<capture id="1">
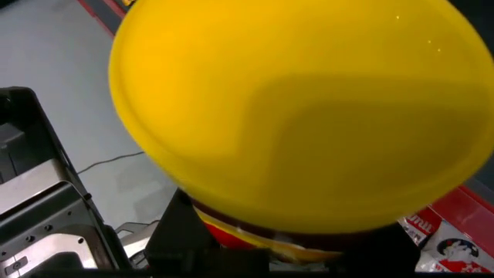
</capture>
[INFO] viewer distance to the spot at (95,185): 1.27 meters
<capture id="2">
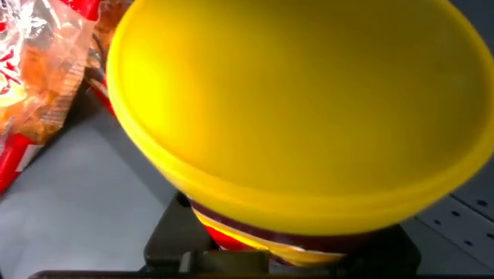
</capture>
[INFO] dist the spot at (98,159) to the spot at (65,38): 0.12 meters
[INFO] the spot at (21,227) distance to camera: 0.24 meters
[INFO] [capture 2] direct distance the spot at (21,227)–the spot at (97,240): 0.08 meters
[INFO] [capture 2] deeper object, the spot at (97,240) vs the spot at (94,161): The spot at (94,161)
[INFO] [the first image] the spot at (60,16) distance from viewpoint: 1.71 meters
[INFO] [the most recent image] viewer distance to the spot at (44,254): 0.22 meters
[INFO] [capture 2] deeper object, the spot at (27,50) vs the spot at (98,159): The spot at (98,159)
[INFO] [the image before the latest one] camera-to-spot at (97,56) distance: 1.57 meters
